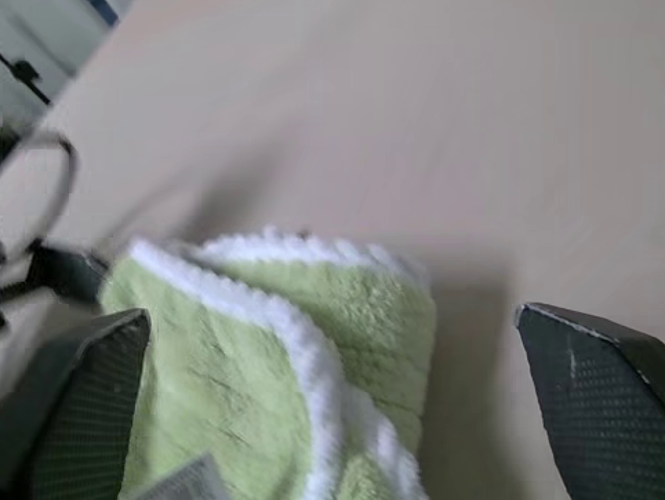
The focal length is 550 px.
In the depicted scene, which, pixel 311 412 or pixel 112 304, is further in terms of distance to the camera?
pixel 112 304

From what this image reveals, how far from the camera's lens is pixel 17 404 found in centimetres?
6.0

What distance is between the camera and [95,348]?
0.073m

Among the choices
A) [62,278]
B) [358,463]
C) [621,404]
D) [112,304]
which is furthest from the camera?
[62,278]

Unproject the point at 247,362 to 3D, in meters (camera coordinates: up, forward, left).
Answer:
(-0.031, 0.149, 0.024)

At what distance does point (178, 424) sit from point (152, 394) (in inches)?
0.79

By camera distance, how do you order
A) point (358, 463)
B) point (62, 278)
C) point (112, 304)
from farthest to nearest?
point (62, 278)
point (112, 304)
point (358, 463)

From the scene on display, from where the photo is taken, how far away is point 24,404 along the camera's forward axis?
0.060 metres

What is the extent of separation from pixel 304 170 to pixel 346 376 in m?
0.143

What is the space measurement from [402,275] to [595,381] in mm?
73

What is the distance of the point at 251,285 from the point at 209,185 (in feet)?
0.511

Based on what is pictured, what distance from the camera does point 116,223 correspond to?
35.0cm

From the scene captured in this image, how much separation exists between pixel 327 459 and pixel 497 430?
1.79 inches

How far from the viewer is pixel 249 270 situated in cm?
17.2

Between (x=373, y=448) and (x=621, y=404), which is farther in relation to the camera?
(x=373, y=448)

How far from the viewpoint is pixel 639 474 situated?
0.070m

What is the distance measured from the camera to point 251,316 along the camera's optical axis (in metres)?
0.147

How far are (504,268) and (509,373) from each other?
0.117 feet

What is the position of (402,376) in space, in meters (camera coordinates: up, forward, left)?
(-0.032, 0.140, -0.018)

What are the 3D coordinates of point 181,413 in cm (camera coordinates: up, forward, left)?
(-5.0, 16.1, 4.6)

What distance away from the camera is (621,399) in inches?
2.90

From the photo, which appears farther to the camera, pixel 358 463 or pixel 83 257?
pixel 83 257

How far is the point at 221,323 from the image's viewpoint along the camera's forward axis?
15.8cm
